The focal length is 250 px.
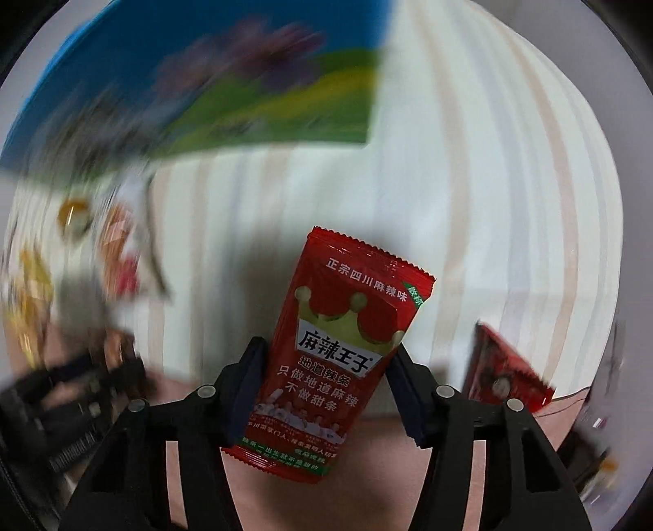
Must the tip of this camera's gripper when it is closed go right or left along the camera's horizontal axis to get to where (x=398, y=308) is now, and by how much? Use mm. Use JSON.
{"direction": "right", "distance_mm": 26}

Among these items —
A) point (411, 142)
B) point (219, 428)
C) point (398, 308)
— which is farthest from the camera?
point (411, 142)

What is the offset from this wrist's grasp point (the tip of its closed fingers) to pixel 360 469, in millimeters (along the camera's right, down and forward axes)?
(22, 89, 0)

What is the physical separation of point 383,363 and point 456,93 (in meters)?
0.158

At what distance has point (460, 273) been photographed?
0.380 ft

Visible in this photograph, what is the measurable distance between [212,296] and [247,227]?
3.7 centimetres

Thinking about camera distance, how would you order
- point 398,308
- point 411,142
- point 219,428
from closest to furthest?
point 219,428 → point 398,308 → point 411,142

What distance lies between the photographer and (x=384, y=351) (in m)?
0.092

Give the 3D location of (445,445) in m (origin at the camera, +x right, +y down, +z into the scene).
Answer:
(0.032, 0.043, 0.049)

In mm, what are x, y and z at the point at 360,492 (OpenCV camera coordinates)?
(25, 148, 126)

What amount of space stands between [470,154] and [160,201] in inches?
6.76

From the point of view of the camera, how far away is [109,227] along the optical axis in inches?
3.92

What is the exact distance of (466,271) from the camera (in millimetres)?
115

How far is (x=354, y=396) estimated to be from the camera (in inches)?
3.73

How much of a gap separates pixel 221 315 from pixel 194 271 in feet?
0.083

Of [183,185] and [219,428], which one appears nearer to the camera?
[219,428]

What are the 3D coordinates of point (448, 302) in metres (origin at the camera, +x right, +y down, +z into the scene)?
(0.063, 0.013, 0.118)

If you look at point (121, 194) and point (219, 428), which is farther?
point (121, 194)

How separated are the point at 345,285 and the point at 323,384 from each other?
41 millimetres

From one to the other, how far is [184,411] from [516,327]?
16.3 centimetres

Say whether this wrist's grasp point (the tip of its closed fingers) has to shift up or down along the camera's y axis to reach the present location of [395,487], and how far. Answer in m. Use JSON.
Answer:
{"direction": "down", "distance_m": 0.107}

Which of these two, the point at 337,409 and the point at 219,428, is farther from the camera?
the point at 337,409

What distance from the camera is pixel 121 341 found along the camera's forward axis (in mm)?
96

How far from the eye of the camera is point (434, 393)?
0.071 metres

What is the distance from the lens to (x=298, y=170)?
0.116 meters

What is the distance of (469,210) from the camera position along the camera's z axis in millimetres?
113

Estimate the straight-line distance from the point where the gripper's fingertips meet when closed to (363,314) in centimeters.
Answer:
4.7
